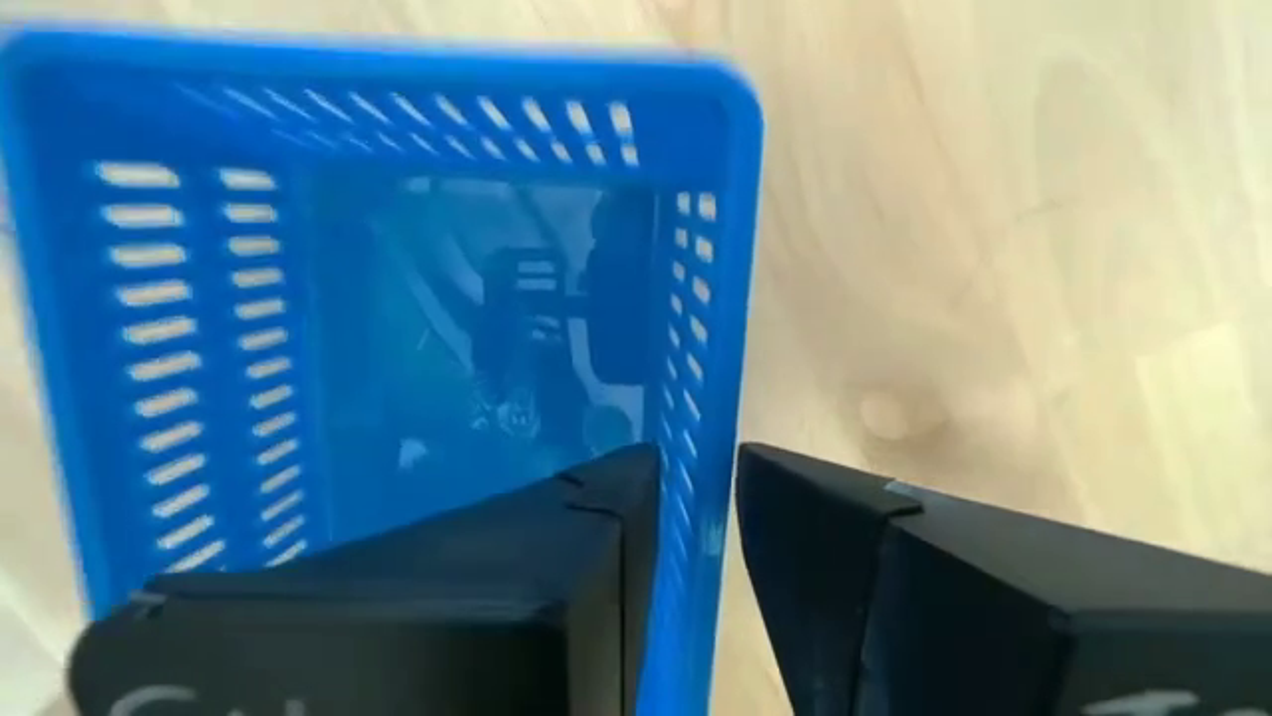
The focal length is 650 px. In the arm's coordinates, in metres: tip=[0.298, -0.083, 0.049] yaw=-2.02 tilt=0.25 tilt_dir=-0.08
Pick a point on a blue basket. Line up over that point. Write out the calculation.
Blue basket: pixel (386, 255)
Going straight down, the gripper lands at: (700, 478)
Offset right in the picture ≈ -0.079 m
Offset up in the picture ≈ 0.041 m
Picture right, in the arm's axes = (cos(yaw), sin(yaw)) = (cos(-2.02), sin(-2.02)) = (-0.434, -0.901)
Picture up, in the arm's axes = (-sin(yaw), cos(yaw)) = (0.901, -0.434)
Move = offset right · picture right + offset up · picture up = -0.079 · (-0.434, -0.901) + 0.041 · (0.901, -0.434) = (0.071, 0.053) m
Target = tip + move = (0.298, -0.083) + (0.071, 0.053) = (0.369, -0.030) m
Length of the move = √(0.071² + 0.053²) = 0.089 m
Already lined up (within 0.02 m)? 0.089 ≥ 0.02, so no
